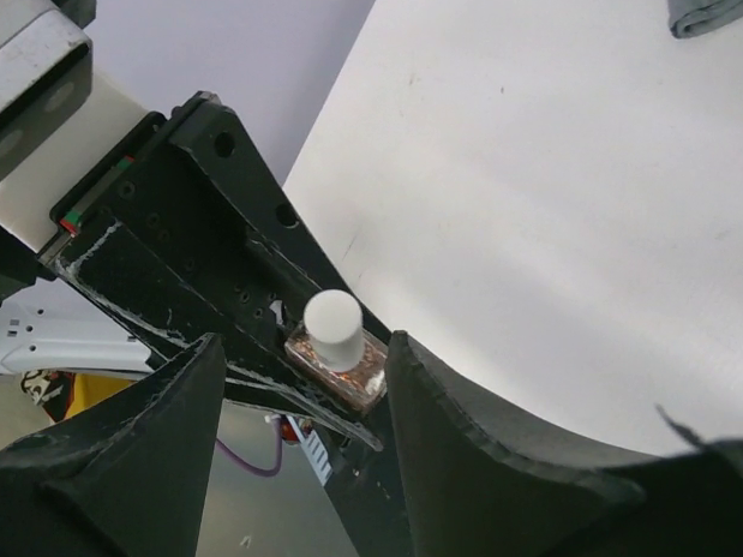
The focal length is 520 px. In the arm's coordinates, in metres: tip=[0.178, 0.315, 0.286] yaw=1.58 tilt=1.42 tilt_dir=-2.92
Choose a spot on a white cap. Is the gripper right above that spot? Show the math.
White cap: pixel (334, 316)
Going straight down, the gripper lands at: (371, 358)
Offset right in the image ≈ 0.017 m (measured parallel to the ground, though from here the point appears left of the landing spot)
Offset up in the image ≈ 0.002 m
Image right, in the arm's axes = (cos(yaw), sin(yaw)) = (cos(1.58), sin(1.58)) = (-0.009, 1.000)
Image up, in the arm's axes = (-sin(yaw), cos(yaw)) = (-1.000, -0.009)
Move = offset right × image right + offset up × image up = 0.017 × (-0.009, 1.000) + 0.002 × (-1.000, -0.009) = (-0.002, 0.017) m
Goal = tip + move = (0.178, 0.315) + (-0.002, 0.017) = (0.176, 0.332) m
Length of the move = √((-0.002)² + 0.017²) = 0.017 m
Lined up (within 0.02 m)? 0.017 < 0.02, so yes
